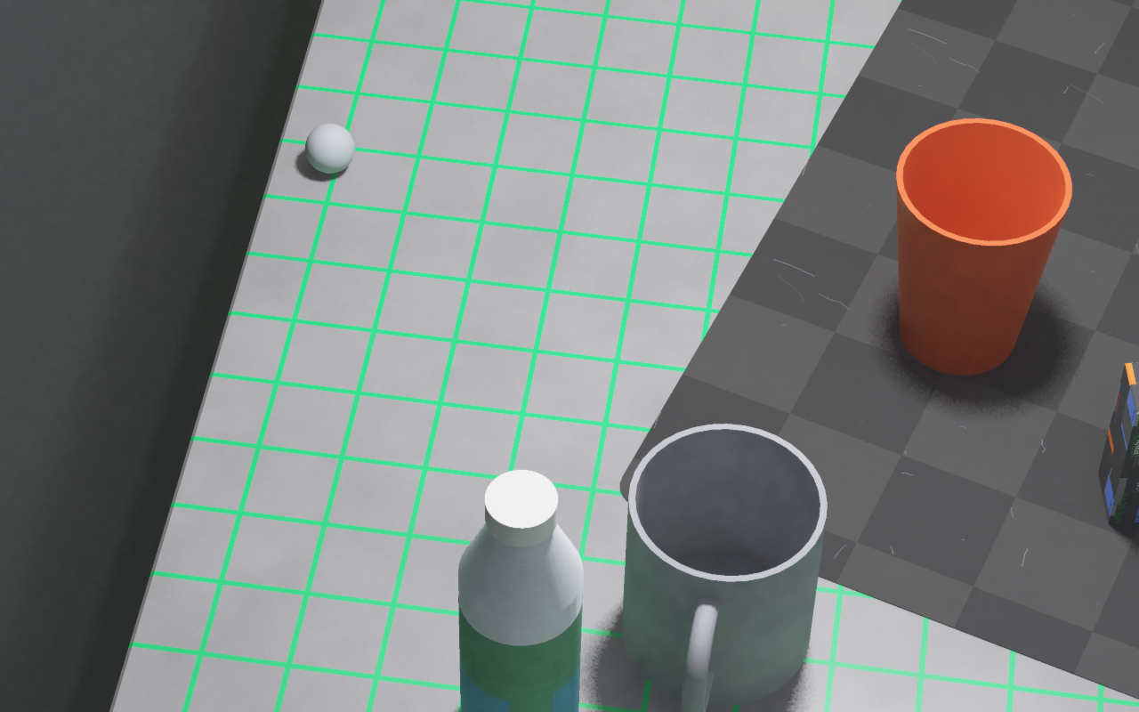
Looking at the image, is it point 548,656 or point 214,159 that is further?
point 214,159

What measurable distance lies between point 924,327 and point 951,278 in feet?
0.16

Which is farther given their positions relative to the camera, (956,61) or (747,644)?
(956,61)

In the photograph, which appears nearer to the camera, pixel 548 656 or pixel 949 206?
pixel 548 656

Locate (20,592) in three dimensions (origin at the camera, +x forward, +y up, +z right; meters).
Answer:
(1.389, -0.109, -0.254)

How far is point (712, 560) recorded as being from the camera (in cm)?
141.1

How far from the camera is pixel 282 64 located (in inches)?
73.24

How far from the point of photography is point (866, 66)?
1.63 meters

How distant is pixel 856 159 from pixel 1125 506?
0.26 meters

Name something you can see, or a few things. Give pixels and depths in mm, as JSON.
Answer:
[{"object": "mug", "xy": [723, 529], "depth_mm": 1400}, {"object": "ball", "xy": [329, 148], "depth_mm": 1555}]

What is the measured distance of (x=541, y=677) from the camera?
1283mm

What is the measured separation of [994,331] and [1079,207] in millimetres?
136

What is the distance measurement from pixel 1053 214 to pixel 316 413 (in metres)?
0.37

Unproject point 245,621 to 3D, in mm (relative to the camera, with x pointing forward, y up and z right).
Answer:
(1389, -123, -150)

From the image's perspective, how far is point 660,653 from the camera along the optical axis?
134.8cm

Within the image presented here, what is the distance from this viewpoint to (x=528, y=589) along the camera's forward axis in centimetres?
124.3

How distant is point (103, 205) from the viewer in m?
1.46

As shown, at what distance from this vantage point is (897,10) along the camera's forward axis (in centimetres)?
166.1
